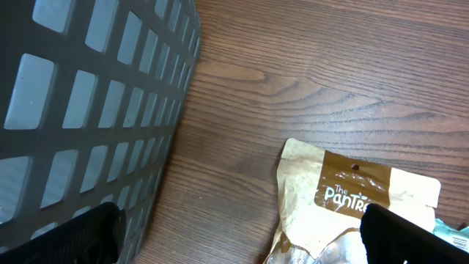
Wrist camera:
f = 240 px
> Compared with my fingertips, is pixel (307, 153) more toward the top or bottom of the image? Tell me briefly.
Pixel (307, 153) is nearer the top of the image than the fingertips.
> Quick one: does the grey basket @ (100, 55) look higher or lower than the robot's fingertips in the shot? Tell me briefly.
The grey basket @ (100, 55) is higher in the shot.
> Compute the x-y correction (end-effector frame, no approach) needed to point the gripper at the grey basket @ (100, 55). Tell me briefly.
Adjust 6.3 cm left and 5.6 cm up.
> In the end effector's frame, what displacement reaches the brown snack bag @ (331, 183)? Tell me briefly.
It's 9.9 cm right, 8.1 cm down and 12.4 cm forward.
